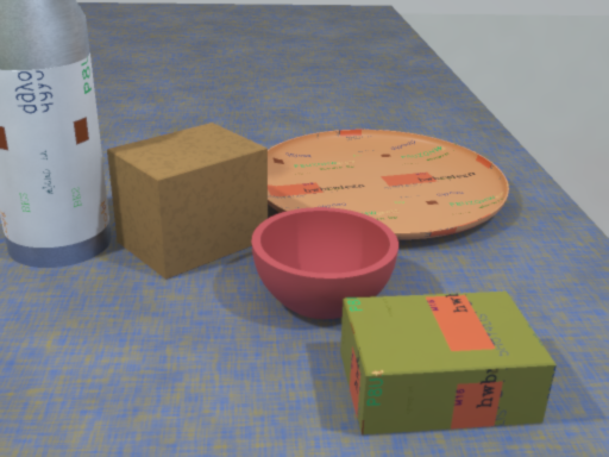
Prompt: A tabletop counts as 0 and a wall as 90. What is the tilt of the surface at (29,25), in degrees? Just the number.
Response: 65

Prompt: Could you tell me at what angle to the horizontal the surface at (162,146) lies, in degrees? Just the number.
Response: 0

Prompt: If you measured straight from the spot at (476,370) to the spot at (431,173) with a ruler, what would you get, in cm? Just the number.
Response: 30

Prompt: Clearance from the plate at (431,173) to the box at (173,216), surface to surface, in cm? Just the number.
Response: 2

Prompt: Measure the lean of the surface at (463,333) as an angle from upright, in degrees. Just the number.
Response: 90

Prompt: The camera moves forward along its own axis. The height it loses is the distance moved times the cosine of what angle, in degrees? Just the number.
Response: 62

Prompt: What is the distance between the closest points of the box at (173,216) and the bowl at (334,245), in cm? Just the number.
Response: 3

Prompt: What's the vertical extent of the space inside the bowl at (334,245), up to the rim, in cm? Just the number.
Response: 4

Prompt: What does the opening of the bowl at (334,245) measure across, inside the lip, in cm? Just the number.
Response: 8

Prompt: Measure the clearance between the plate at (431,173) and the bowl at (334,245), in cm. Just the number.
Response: 2

